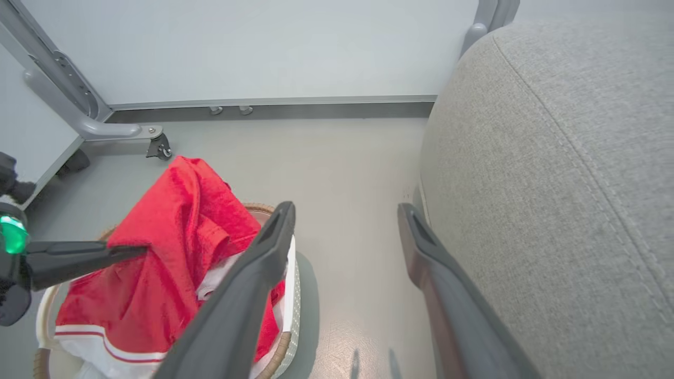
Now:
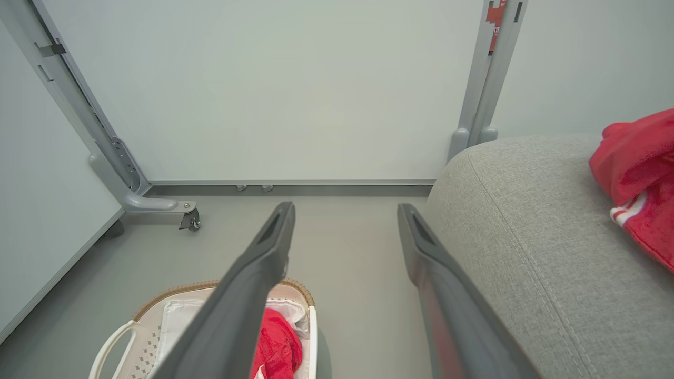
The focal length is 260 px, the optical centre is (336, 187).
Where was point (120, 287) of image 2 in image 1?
[90, 221]
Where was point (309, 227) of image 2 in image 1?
[294, 153]
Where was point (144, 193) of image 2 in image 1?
[106, 120]
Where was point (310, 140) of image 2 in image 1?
[289, 44]
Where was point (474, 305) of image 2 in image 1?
on the gripper
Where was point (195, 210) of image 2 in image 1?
[162, 136]
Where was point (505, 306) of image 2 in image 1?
[542, 226]
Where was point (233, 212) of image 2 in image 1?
[208, 138]
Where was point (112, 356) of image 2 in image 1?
hidden
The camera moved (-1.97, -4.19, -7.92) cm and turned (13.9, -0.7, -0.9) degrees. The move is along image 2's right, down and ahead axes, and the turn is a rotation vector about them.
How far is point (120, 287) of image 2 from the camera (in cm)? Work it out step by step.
In image 1: (90, 221)
Lens distortion: too large to triangulate
Depth ≈ 61.5 cm
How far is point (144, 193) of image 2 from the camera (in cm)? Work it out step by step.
In image 1: (106, 120)
Lens distortion: too large to triangulate
Depth ≈ 82.1 cm
